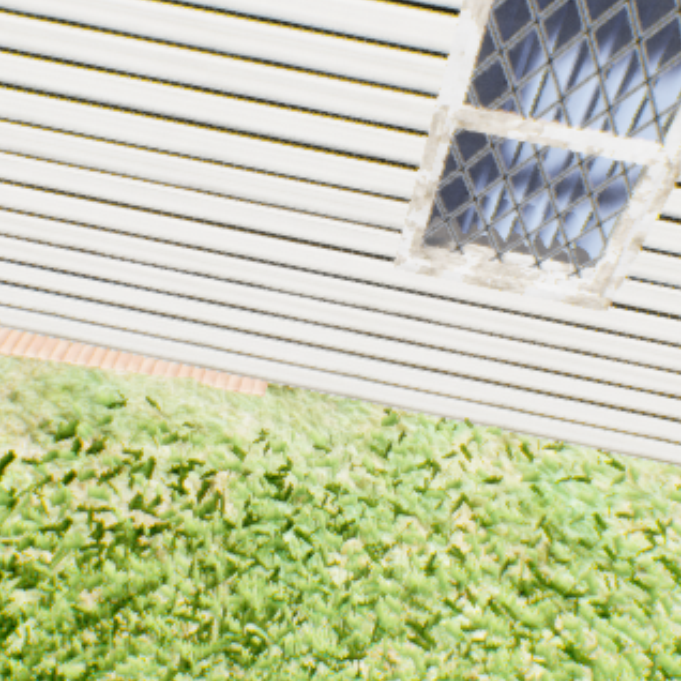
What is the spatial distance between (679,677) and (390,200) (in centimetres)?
228

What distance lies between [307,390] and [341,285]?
32.1 inches

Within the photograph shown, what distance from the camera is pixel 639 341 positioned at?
341cm

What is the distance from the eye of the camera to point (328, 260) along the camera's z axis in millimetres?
3294

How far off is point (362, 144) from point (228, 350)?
148cm

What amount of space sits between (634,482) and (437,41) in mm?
2610

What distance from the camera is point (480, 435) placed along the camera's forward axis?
3837 mm

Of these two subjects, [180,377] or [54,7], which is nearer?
[54,7]

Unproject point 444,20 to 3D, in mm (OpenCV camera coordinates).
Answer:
(389, -1203, 2465)

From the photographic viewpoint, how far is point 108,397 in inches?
136

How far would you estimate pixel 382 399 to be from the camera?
3.92m

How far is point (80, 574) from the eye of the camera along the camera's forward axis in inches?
110

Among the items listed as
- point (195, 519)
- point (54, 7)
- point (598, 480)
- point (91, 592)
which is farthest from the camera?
point (598, 480)

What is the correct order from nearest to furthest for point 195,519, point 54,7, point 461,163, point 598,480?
point 54,7 < point 195,519 < point 461,163 < point 598,480

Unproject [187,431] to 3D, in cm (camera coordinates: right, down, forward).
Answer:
(-79, 45, 356)

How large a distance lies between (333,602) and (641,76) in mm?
2601

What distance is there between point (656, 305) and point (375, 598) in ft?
6.05

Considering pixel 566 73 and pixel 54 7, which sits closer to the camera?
pixel 54 7

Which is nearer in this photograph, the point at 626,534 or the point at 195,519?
the point at 195,519

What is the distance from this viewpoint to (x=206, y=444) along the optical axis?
139 inches

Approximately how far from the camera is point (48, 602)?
8.97 feet

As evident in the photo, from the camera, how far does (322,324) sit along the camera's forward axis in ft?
11.8

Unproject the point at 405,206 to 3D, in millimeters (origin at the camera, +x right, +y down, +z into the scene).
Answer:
(292, -611, 3037)
